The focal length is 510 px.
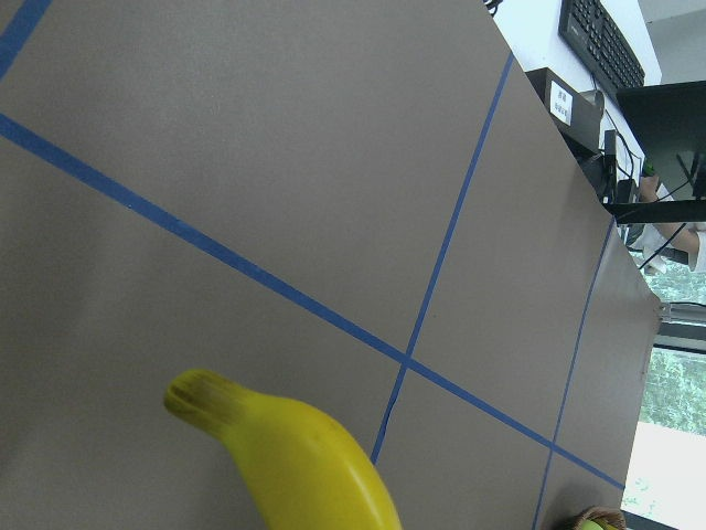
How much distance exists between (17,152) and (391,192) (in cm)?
29.9

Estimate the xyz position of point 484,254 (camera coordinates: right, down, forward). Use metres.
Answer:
(0.155, -0.015, 0.602)

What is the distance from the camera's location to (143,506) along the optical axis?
32.7cm

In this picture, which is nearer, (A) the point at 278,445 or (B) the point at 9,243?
(A) the point at 278,445

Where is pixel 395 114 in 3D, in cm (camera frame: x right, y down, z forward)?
(4.0, -14.2, 47.6)

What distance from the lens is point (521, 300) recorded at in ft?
2.207

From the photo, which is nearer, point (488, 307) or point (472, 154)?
point (472, 154)

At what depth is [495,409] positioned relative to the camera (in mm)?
642

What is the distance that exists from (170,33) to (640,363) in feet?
3.498

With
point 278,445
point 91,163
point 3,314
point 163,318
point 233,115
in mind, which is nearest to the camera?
point 278,445

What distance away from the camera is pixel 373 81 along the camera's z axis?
0.454 meters

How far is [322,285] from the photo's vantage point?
425 mm

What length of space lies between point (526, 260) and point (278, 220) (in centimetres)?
40.5

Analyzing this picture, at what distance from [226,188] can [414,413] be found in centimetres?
30.3

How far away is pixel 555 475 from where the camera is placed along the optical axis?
0.781m

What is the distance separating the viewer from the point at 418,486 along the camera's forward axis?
0.535 meters

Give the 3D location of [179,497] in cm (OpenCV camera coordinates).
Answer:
(-11.7, 15.5, 34.4)

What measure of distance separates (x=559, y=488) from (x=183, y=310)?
0.702m

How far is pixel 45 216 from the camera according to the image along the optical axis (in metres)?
0.279

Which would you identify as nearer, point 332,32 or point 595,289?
point 332,32

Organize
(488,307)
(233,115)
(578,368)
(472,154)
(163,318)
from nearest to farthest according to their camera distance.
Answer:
(163,318)
(233,115)
(472,154)
(488,307)
(578,368)

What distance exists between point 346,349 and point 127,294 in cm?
19.8

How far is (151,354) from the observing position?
326 mm
